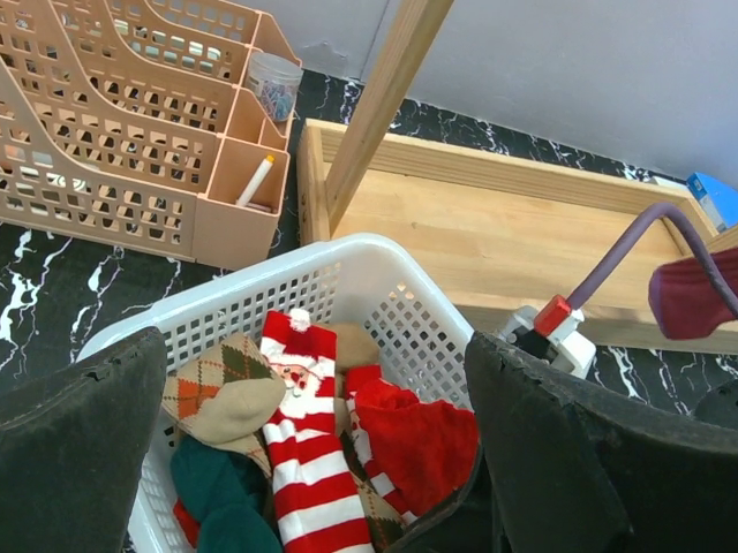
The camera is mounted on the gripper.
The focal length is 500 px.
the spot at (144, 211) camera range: 16.0 inches
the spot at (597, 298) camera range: 24.5 inches
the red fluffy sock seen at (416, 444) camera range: 13.6 inches
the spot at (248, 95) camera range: 19.7 inches
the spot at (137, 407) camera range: 4.7 inches
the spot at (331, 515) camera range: 12.4 inches
